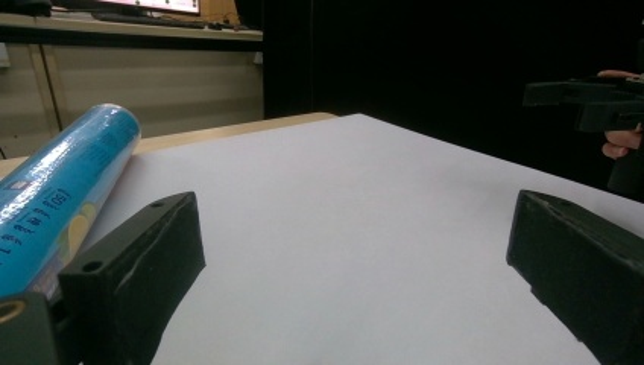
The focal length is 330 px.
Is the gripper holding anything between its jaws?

No, the jaws are open with nothing between them.

From the camera's viewpoint, is the point at (401, 282) closer in than the point at (266, 311)?

No

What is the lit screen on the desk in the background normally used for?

It is normally used to display what a computer is showing.

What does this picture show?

A shiny blue cylindrical container lies on a white-covered table between the dark jaws of a gripper and the left edge, with a desk behind it and part of a hand and a dark device at the right.

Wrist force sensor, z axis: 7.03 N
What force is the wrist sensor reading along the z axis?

The wrist sensor reads 7.03 N along the z axis.

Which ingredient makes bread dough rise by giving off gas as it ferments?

Yeast

Check whether the distance from the camera to the point located at (58, 201) exceeds 35 centimetres.

No

